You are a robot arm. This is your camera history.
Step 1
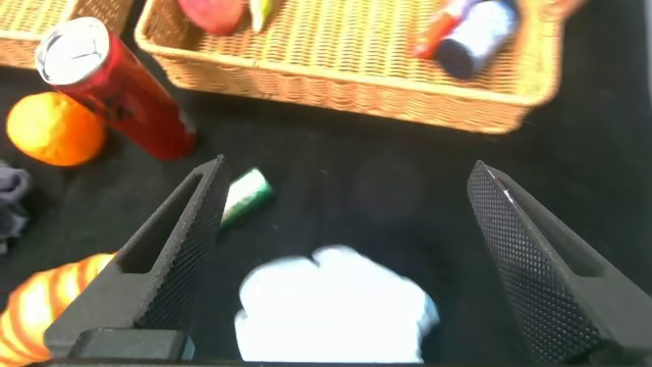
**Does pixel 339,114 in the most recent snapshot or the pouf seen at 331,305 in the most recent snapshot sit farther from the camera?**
Pixel 339,114 in the most recent snapshot is deeper.

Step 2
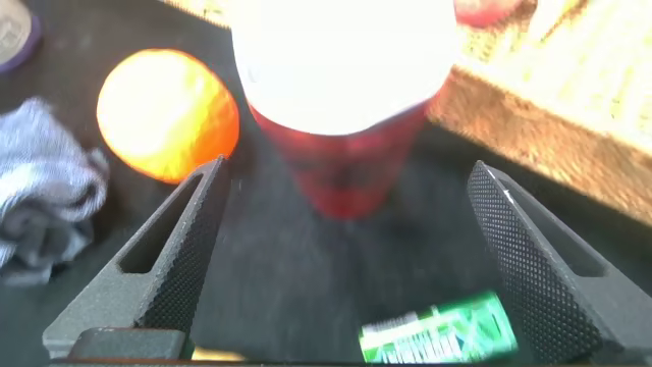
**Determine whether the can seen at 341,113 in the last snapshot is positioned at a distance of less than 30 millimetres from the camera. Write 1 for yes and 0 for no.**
0

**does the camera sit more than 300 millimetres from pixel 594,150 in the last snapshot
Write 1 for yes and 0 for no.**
0

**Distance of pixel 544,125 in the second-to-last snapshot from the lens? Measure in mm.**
342 millimetres, roughly.

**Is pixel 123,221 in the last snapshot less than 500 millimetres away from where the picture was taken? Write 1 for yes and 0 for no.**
1

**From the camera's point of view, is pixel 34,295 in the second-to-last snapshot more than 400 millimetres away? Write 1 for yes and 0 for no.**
0

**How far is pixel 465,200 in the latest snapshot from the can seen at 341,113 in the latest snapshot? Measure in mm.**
Best guess: 161 millimetres.

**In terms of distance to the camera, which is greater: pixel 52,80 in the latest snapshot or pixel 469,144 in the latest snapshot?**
Pixel 52,80 in the latest snapshot is the more distant one.

